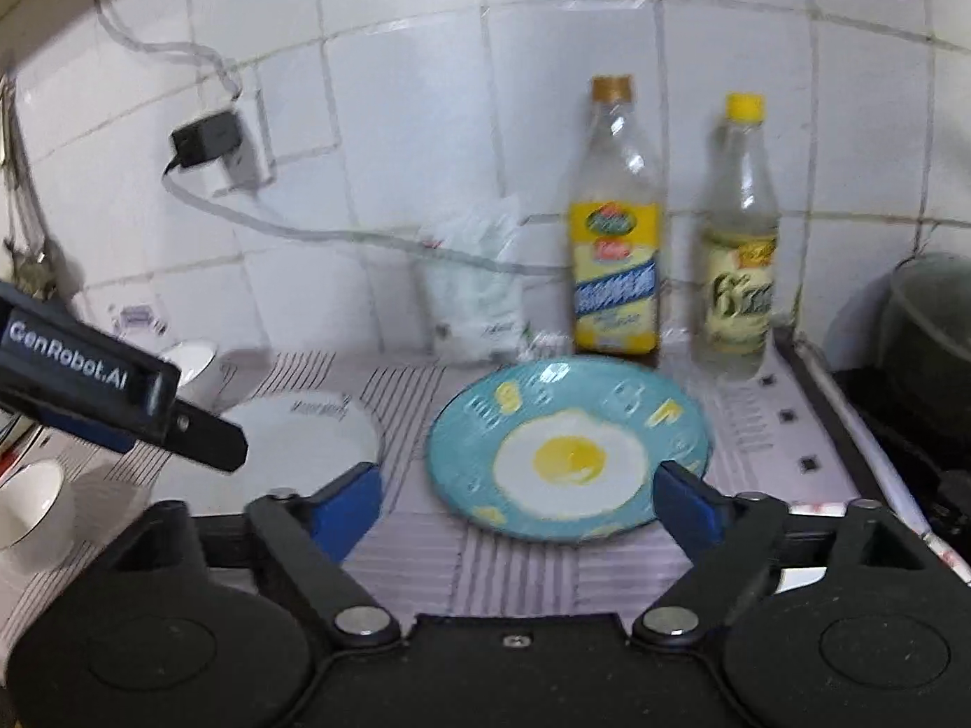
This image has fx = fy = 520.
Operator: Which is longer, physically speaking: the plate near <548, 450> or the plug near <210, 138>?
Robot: the plate
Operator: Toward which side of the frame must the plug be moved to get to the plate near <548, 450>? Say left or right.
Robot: right
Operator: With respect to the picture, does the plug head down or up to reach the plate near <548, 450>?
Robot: down
